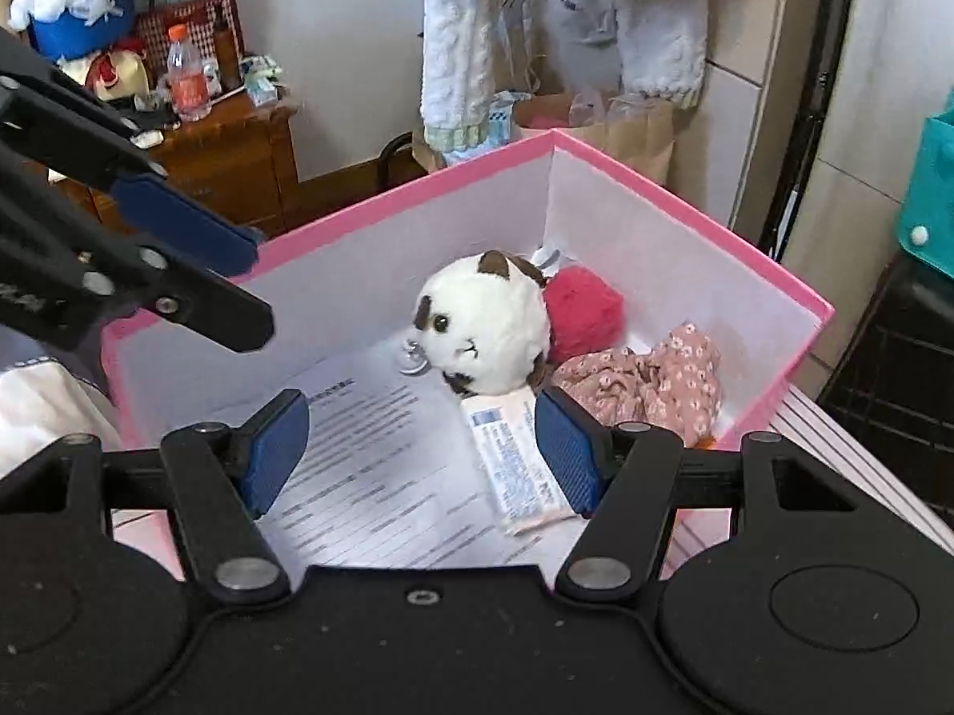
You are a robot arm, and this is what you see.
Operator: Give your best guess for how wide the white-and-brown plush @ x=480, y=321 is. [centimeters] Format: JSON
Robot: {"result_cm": 7.0}
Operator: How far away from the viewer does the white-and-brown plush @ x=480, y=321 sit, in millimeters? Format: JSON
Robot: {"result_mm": 297}
